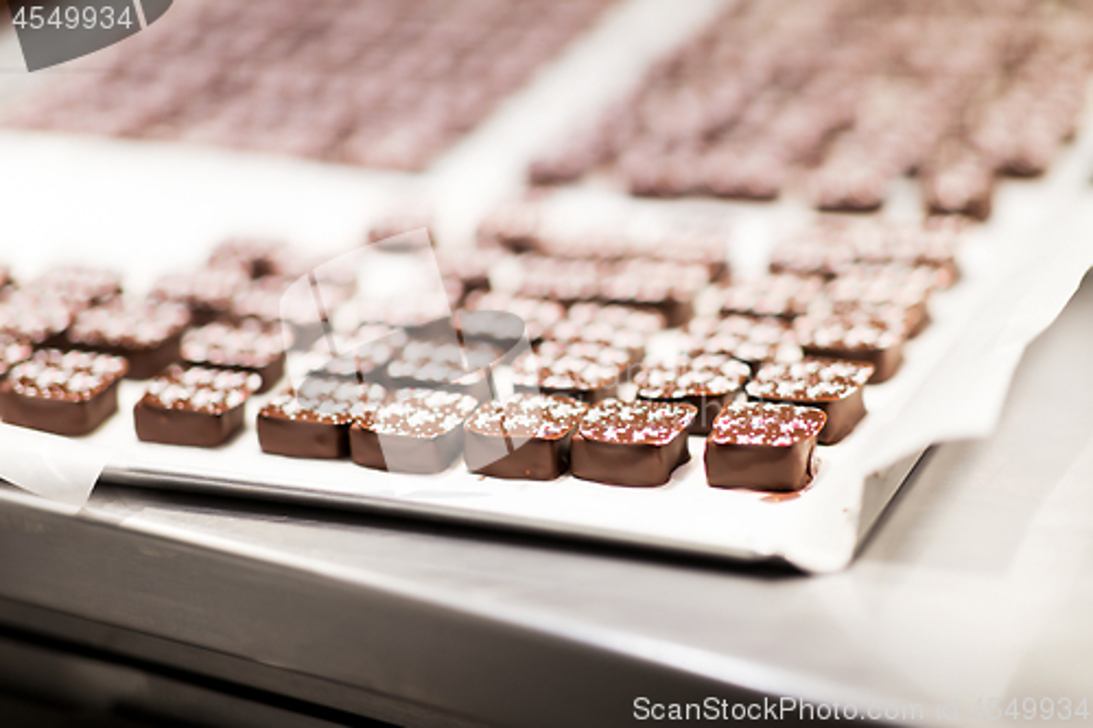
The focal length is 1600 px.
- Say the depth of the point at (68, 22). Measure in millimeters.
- Its depth is about 330 millimeters.
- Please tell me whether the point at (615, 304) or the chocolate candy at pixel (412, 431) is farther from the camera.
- The point at (615, 304), I'd say.
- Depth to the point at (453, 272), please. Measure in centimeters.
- Approximately 45.7 centimeters.
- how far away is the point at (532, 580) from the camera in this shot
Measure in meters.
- Maybe 0.299 meters.
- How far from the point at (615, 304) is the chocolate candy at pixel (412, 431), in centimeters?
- Just about 10.6 centimeters.
